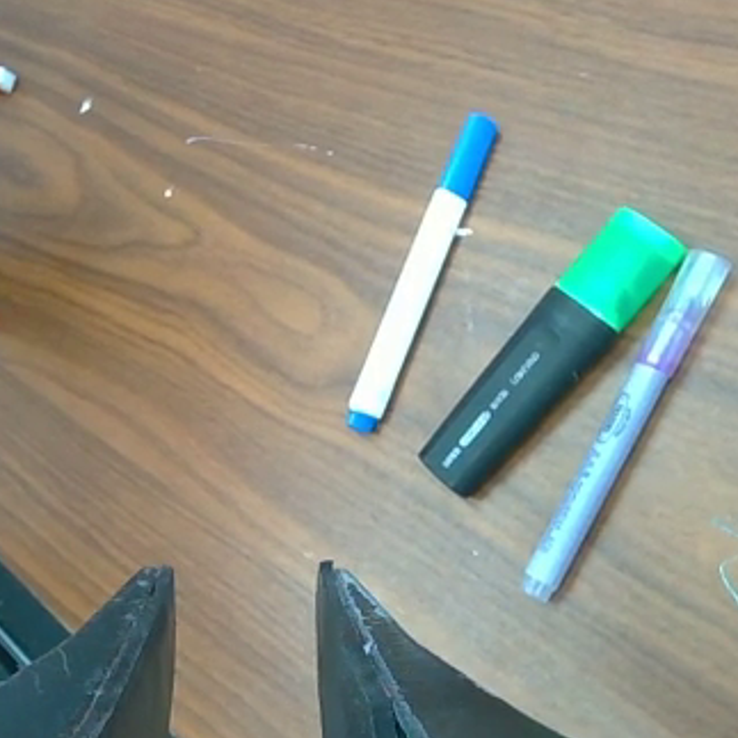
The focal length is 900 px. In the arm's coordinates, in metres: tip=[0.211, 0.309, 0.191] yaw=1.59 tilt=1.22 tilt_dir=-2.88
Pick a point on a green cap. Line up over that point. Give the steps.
Green cap: pixel (629, 259)
Going straight down, the gripper lands at: (553, 653)
Error right in the picture ≈ 0.041 m
Error up in the picture ≈ 0.118 m
Picture right, in the arm's axes = (cos(yaw), sin(yaw)) = (cos(1.59), sin(1.59)) = (-0.019, 1.000)
Picture up, in the arm's axes = (-sin(yaw), cos(yaw)) = (-1.000, -0.019)
Move = error right × picture right + error up × picture up = 0.041 × (-0.019, 1.000) + 0.118 × (-1.000, -0.019) = (-0.119, 0.039) m
Target = tip + move = (0.211, 0.309) + (-0.119, 0.039) = (0.092, 0.348) m
Distance to move = √((-0.119)² + 0.039²) = 0.125 m
Already lined up (within 0.02 m)? 0.125 ≥ 0.02, so no
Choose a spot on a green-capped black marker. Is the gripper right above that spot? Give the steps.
Green-capped black marker: pixel (579, 321)
Going straight down, the gripper lands at: (553, 653)
Error right in the picture ≈ 0.024 m
Error up in the picture ≈ 0.102 m
Picture right, in the arm's axes = (cos(yaw), sin(yaw)) = (cos(1.59), sin(1.59)) = (-0.019, 1.000)
Picture up, in the arm's axes = (-sin(yaw), cos(yaw)) = (-1.000, -0.019)
Move = error right × picture right + error up × picture up = 0.024 × (-0.019, 1.000) + 0.102 × (-1.000, -0.019) = (-0.102, 0.022) m
Target = tip + move = (0.211, 0.309) + (-0.102, 0.022) = (0.109, 0.331) m
Distance to move = √((-0.102)² + 0.022²) = 0.104 m
Lined up (within 0.02 m)? 0.104 ≥ 0.02, so no
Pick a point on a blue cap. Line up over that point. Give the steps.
Blue cap: pixel (476, 142)
Going straight down, the gripper lands at: (553, 653)
Error right in the picture ≈ -0.006 m
Error up in the picture ≈ 0.182 m
Picture right, in the arm's axes = (cos(yaw), sin(yaw)) = (cos(1.59), sin(1.59)) = (-0.019, 1.000)
Picture up, in the arm's axes = (-sin(yaw), cos(yaw)) = (-1.000, -0.019)
Move = error right × picture right + error up × picture up = -0.006 × (-0.019, 1.000) + 0.182 × (-1.000, -0.019) = (-0.182, -0.009) m
Target = tip + move = (0.211, 0.309) + (-0.182, -0.009) = (0.029, 0.300) m
Distance to move = √((-0.182)² + (-0.009)²) = 0.182 m
Already lined up (within 0.02 m)? 0.182 ≥ 0.02, so no
